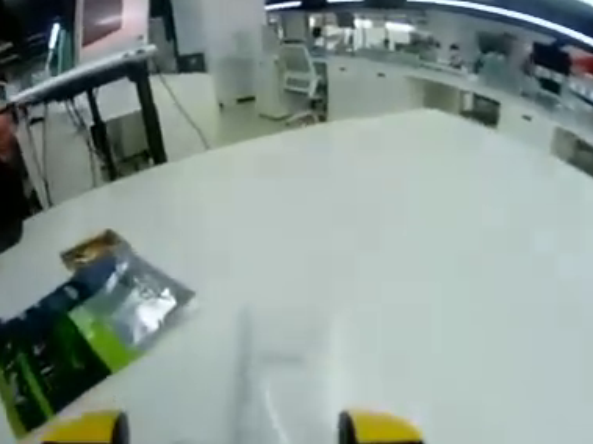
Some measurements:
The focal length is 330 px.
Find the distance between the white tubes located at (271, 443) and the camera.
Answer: 13.5 cm
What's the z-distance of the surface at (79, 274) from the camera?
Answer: 24.4 cm
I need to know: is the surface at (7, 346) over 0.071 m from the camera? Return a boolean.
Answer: true
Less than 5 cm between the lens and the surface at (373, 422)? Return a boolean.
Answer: false
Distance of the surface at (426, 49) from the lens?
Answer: 403.7 cm
